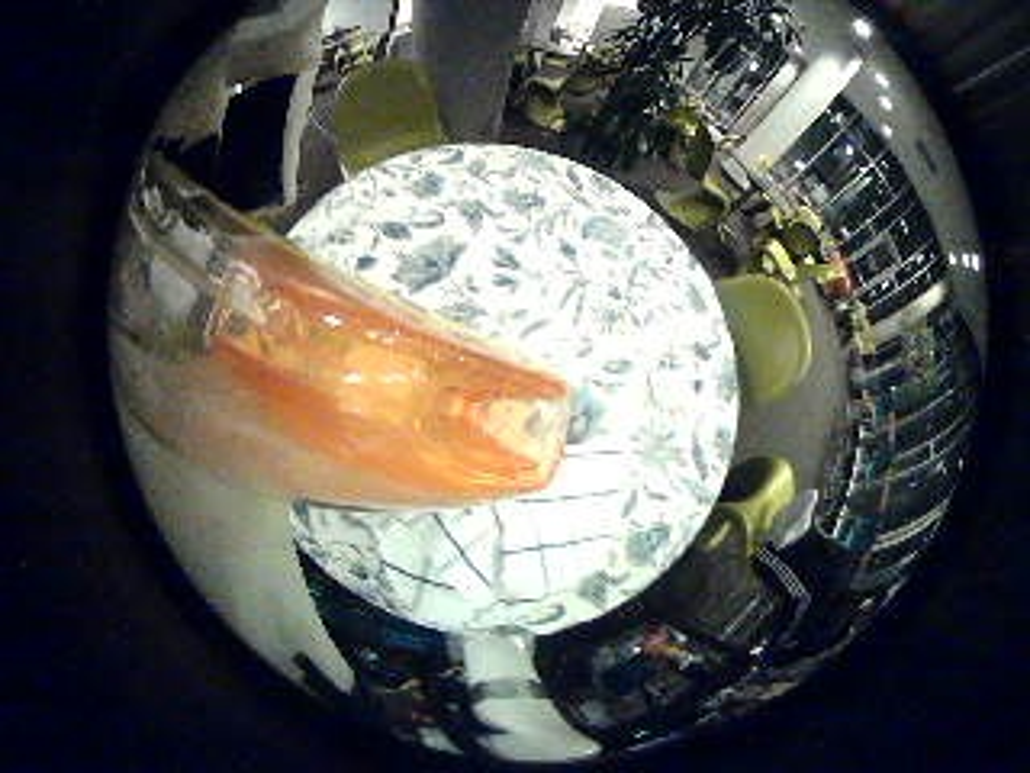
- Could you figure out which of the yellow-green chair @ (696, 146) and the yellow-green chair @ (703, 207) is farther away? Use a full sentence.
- Comparing the yellow-green chair @ (696, 146) with the yellow-green chair @ (703, 207), the object at greater depth is the yellow-green chair @ (703, 207).
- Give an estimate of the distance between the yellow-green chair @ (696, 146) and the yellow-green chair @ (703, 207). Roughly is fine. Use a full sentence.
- The distance of the yellow-green chair @ (696, 146) from the yellow-green chair @ (703, 207) is about 26 inches.
